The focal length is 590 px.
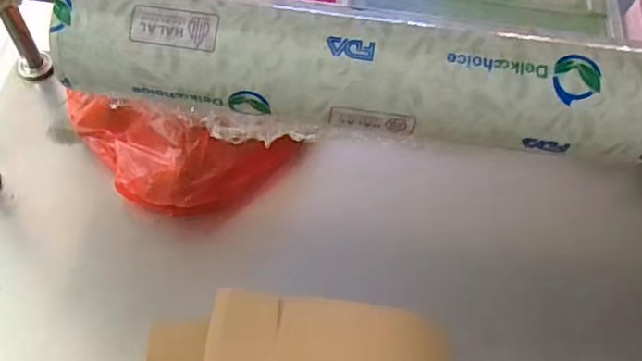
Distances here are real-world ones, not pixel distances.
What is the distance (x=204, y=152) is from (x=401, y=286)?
0.377 meters

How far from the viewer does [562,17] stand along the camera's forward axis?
85.8 cm

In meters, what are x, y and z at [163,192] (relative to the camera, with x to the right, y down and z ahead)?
(-0.180, 0.014, 0.669)

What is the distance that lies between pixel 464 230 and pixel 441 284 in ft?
0.294

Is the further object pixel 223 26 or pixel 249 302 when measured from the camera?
pixel 249 302

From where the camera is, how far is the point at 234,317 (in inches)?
22.17

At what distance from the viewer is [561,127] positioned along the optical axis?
1.317ft

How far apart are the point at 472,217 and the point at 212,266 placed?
0.410 metres

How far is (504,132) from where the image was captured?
1.337 feet

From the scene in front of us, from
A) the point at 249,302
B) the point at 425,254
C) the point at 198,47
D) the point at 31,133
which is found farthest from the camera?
the point at 425,254

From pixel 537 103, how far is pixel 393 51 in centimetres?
9.9

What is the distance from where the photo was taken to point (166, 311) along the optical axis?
68.1 centimetres

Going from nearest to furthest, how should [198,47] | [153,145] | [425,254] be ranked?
[198,47]
[153,145]
[425,254]

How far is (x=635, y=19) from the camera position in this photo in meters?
0.797

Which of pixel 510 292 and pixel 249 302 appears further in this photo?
pixel 510 292

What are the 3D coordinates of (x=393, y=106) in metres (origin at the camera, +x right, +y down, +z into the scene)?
(0.048, -0.049, 0.399)

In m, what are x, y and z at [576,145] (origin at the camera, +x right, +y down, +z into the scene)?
(0.173, -0.024, 0.410)

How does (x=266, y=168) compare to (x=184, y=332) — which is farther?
(x=266, y=168)

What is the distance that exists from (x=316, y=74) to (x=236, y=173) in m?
0.344

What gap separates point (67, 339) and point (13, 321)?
0.062 m

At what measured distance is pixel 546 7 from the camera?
86.9 centimetres

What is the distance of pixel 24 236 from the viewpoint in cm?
69.2

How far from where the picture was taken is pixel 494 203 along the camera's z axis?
0.917 m
